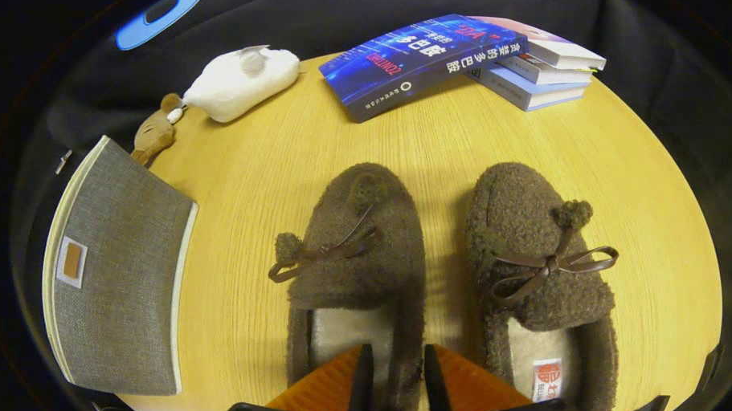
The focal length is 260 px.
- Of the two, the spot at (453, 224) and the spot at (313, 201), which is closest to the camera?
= spot at (453, 224)
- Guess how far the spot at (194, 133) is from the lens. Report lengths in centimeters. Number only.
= 42.7
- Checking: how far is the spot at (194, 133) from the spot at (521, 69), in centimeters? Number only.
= 55.5
